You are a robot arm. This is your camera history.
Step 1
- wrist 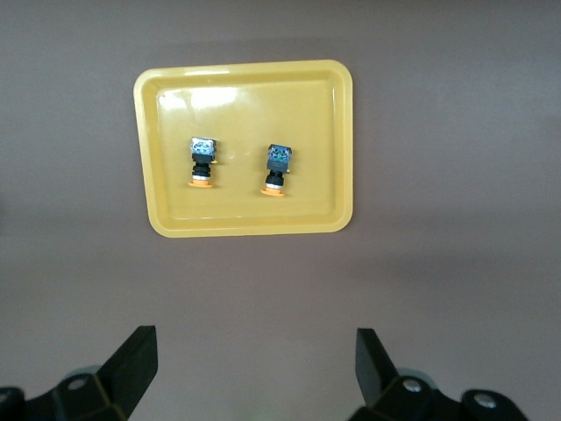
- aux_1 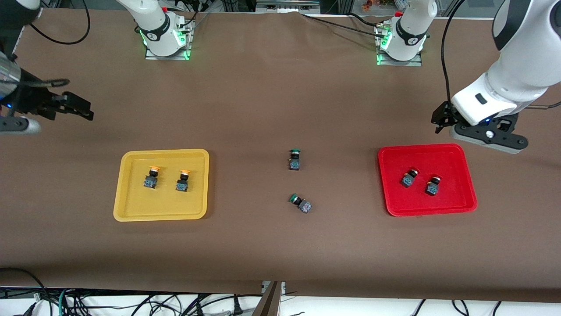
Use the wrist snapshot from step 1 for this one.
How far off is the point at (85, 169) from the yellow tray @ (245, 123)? 28.6 cm
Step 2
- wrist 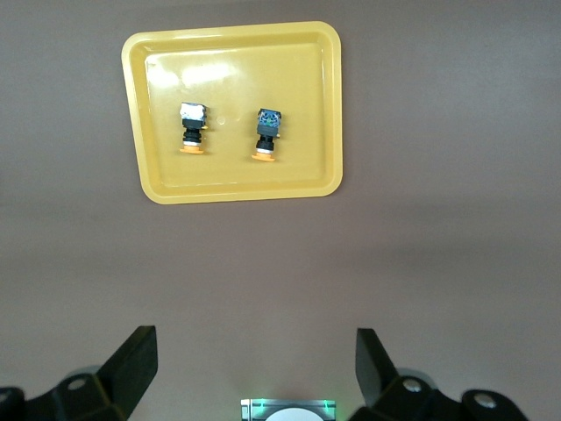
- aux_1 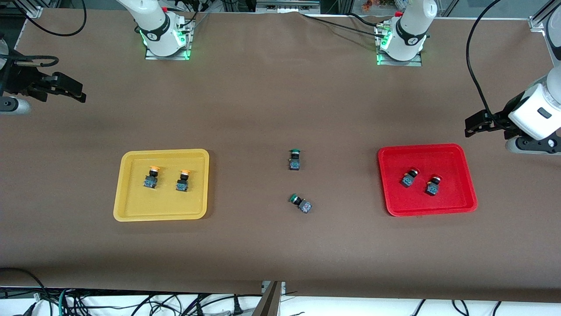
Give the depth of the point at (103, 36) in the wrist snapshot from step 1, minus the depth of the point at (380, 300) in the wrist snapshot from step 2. -11.0 cm
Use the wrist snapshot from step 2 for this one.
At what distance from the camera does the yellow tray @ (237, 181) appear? 59.1 cm
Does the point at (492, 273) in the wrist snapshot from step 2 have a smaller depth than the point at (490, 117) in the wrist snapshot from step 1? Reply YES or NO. NO
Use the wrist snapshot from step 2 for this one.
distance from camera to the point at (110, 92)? 55.5 cm
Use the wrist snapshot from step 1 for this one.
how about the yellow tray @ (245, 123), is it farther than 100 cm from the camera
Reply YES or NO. NO
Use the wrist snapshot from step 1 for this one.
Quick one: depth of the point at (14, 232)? 59.8 cm
